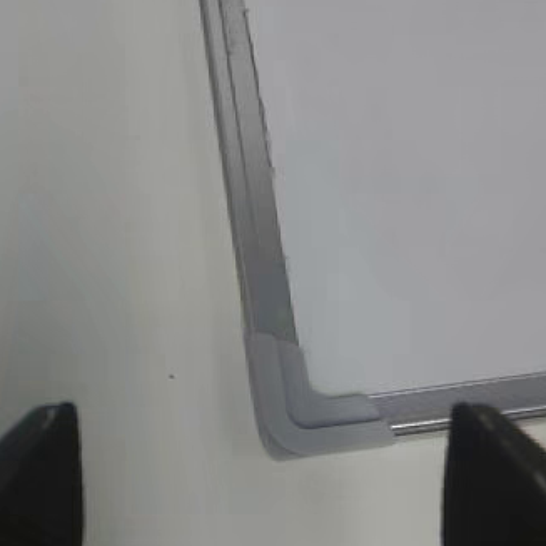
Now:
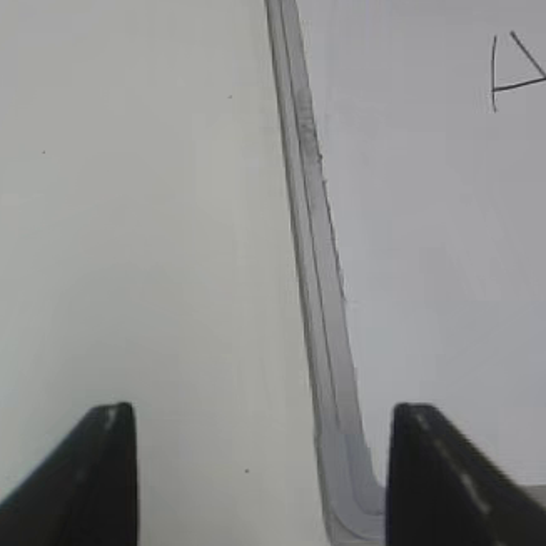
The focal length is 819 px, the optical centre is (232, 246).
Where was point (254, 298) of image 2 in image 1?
[168, 170]
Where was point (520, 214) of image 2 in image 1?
[476, 48]
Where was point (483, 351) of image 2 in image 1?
[428, 227]
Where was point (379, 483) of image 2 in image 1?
[316, 394]
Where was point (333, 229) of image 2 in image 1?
[257, 77]
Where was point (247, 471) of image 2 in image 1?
[170, 382]
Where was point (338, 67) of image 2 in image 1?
out of view
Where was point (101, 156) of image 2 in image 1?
out of view
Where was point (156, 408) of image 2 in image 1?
[62, 313]
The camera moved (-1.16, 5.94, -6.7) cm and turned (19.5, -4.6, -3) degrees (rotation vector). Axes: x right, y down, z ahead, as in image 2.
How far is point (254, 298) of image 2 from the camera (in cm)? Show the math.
Same point in image 1: (168, 170)
Lens distortion: small
Corrected for the turn = (168, 170) rotated by (-19.5, 4.6, 3) degrees = (230, 451)
Disparity in y = 451 - 298 = 153 px
Pixels from centre = 451 - 246 = 205 px
Depth = (focal length × move down - pixels from centre × move ahead) / disparity = (819 × 5.94 - 205 × (-6.7)) / 153 = (4864.86 - (-1373.5)) / 153 = 6238.36 / 153 = 40.8 cm
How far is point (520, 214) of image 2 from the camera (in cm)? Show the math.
Same point in image 1: (476, 48)
Lens distortion: small
Corrected for the turn = (476, 48) rotated by (-19.5, 4.6, 3) degrees = (547, 344)
Disparity in y = 344 - 214 = 130 px
Pixels from centre = 344 - 246 = 98 px
Depth = (focal length × move down - pixels from centre × move ahead) / disparity = (819 × 5.94 - 98 × (-6.7)) / 130 = (4864.86 - (-656.6)) / 130 = 5521.46 / 130 = 42.5 cm
